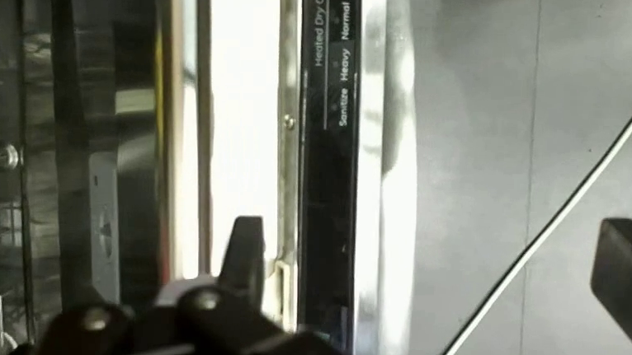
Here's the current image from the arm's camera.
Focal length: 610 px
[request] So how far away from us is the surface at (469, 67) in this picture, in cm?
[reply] 93.5 cm.
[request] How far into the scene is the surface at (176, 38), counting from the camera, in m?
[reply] 0.264 m.
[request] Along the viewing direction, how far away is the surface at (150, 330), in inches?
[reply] 4.4 in.
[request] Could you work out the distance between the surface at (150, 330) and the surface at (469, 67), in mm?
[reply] 888 mm.
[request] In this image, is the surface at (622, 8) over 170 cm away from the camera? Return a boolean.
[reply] False
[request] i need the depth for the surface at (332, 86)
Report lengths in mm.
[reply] 271 mm.
